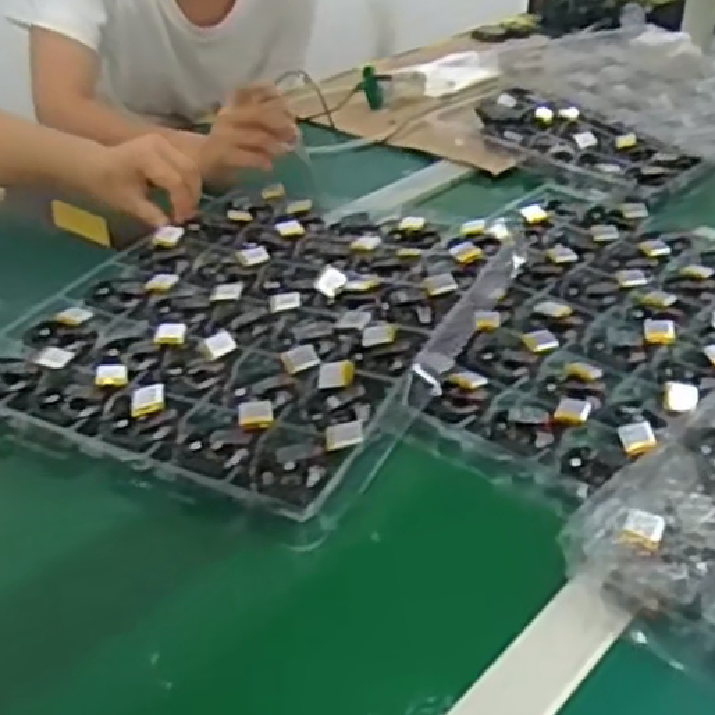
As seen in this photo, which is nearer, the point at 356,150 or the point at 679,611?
the point at 679,611

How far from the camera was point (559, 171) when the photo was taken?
114.4cm

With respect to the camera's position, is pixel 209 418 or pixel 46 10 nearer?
pixel 209 418

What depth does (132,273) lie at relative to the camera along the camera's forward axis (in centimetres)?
87.0

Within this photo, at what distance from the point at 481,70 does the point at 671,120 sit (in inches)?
11.59

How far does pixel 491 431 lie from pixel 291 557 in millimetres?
171

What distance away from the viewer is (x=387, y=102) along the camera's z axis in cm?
134.2

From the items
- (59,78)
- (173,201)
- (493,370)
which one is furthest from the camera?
(59,78)

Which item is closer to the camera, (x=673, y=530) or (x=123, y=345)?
(x=673, y=530)

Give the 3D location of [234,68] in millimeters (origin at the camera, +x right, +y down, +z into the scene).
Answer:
(-160, -374, 1359)

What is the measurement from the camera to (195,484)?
0.642 m

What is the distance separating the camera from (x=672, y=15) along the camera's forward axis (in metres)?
1.633

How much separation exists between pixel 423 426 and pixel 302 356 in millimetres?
101

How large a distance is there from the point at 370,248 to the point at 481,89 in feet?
1.825

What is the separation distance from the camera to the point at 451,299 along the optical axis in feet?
2.739

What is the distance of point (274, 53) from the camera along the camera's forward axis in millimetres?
1371

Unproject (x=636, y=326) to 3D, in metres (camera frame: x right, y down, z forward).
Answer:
(0.226, -0.025, 0.840)

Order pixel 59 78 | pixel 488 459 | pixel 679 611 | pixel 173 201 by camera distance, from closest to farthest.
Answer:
pixel 679 611 → pixel 488 459 → pixel 173 201 → pixel 59 78

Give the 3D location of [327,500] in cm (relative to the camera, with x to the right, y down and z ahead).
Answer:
(-1.9, 8.8, 63.8)

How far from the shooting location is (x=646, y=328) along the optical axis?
2.729 ft

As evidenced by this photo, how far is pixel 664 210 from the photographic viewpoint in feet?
3.533

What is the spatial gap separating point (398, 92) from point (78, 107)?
40.5 cm

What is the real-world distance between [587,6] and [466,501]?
1.108 meters
